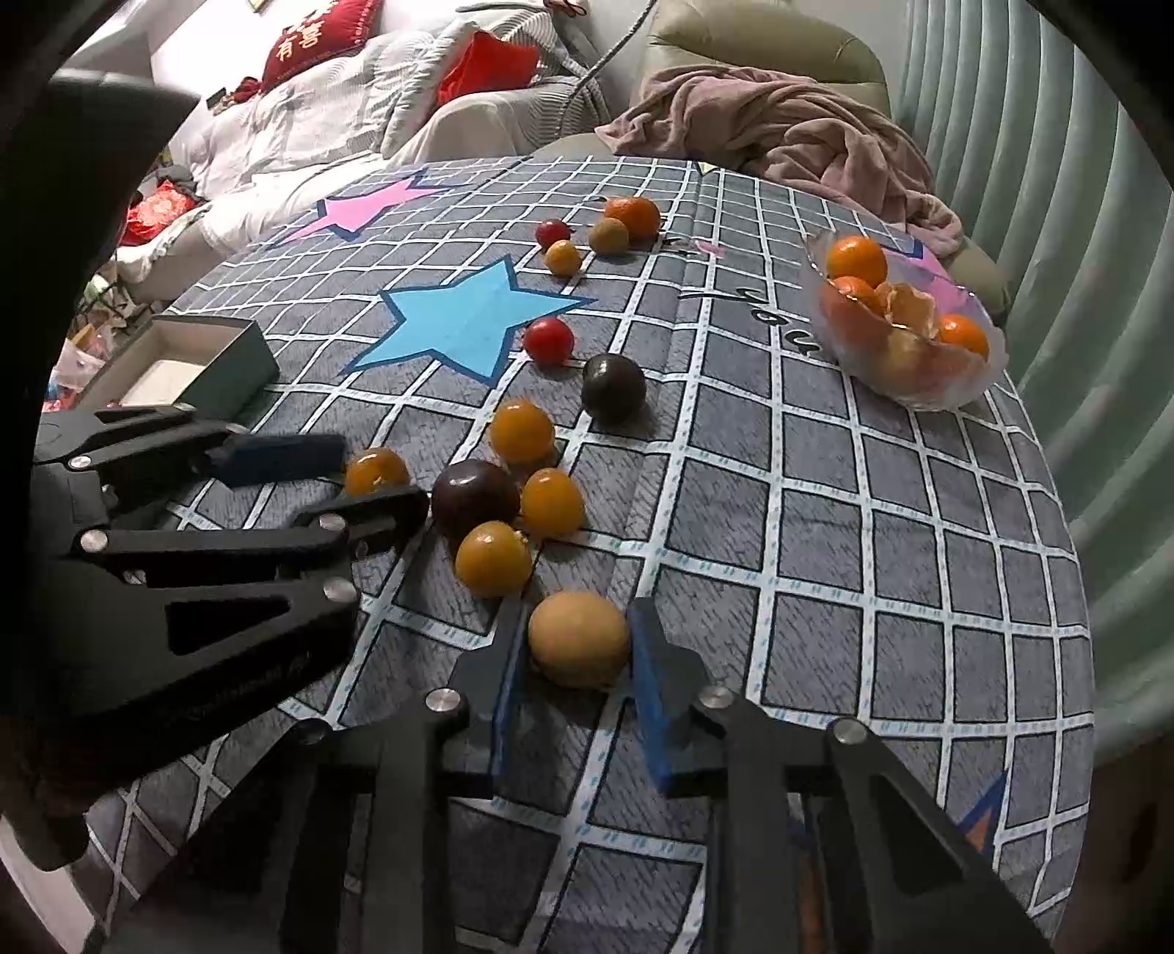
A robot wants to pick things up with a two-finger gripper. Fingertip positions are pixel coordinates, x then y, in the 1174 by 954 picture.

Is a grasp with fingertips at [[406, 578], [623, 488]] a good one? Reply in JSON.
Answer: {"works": true}

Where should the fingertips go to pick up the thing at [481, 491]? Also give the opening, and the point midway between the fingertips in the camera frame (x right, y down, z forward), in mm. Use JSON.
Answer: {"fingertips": [[412, 567], [617, 503]], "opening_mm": 68, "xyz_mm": [-19, 10, 140]}

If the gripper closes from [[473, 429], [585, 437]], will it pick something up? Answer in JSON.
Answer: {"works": true}

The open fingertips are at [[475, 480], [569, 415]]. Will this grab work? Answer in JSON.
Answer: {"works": false, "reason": "blocked"}

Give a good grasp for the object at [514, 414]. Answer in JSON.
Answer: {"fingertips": [[464, 456], [584, 436]]}

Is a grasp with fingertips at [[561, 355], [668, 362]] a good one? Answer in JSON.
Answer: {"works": false, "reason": "misses"}

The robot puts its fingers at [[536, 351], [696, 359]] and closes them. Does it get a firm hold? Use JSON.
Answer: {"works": false, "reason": "misses"}

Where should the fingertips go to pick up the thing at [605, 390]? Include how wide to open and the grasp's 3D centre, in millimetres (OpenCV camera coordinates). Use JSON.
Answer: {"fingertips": [[553, 397], [671, 404]], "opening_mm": 46, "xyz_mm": [14, -40, 173]}

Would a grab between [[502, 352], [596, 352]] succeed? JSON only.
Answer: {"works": true}

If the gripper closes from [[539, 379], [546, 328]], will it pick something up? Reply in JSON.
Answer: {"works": true}

